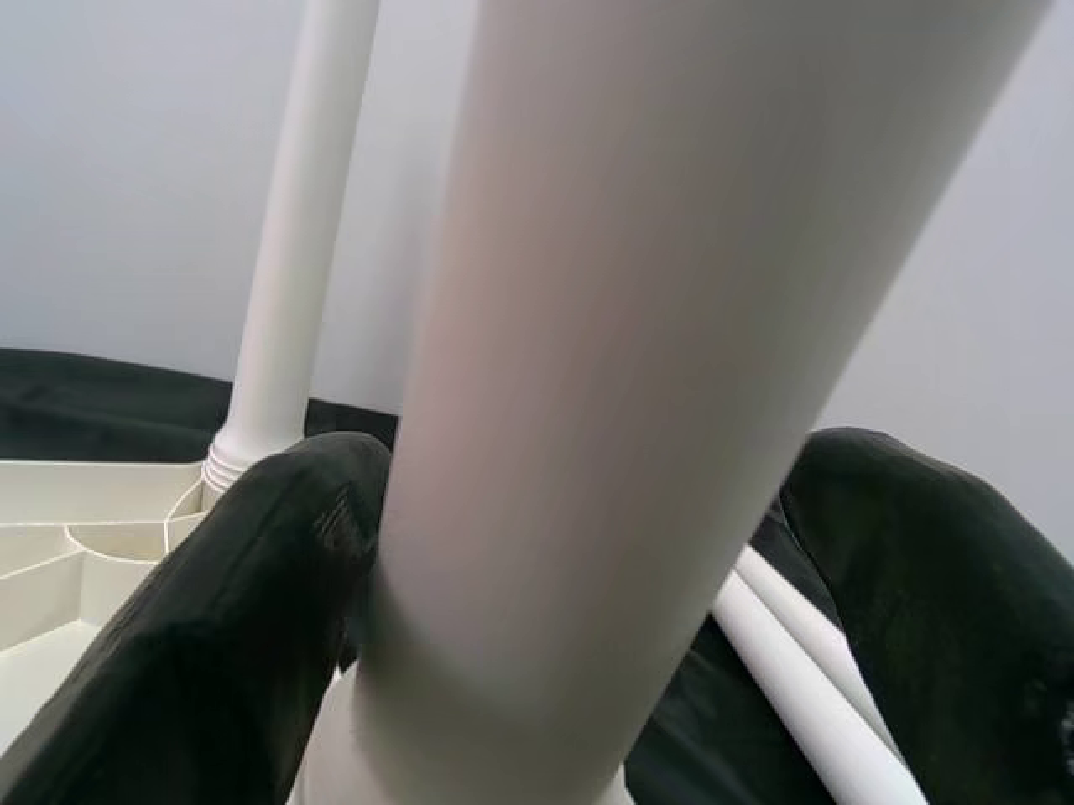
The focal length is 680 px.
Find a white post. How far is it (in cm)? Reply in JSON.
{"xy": [265, 415], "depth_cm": 33.5}
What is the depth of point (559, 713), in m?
0.070
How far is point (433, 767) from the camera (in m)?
0.075
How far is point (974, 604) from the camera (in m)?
0.062
